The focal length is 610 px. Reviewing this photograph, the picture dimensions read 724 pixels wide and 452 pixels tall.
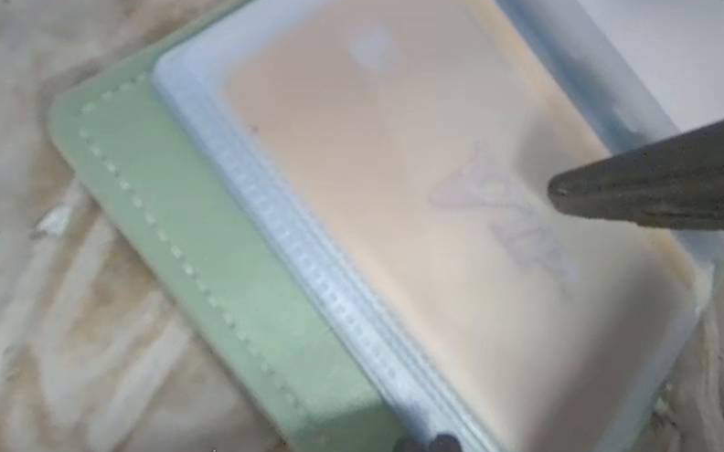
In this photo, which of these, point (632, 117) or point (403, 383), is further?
point (632, 117)

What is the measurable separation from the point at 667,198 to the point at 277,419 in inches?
2.71

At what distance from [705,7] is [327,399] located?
122mm

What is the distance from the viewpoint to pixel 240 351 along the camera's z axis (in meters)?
0.098

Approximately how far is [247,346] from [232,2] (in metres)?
0.055

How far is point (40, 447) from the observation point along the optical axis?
0.304ft

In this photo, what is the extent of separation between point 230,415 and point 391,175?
1.65 inches

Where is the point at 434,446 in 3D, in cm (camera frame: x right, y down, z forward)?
(1.1, 3.0, 9.6)

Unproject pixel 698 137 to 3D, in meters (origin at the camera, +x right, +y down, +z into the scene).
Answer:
(0.050, -0.012, 0.086)

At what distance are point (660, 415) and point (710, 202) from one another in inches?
1.81

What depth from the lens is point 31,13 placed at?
99mm

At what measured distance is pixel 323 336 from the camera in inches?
3.93

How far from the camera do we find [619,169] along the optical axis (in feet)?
0.313

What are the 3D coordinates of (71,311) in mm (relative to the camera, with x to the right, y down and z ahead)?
(-41, 11, 96)

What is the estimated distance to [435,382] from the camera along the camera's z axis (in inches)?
4.03

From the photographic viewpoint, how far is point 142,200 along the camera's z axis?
96 millimetres

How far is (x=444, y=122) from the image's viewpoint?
0.359 feet

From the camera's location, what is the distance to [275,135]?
0.100 m

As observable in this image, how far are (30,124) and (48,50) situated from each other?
11 millimetres

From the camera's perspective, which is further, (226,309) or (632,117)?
(632,117)
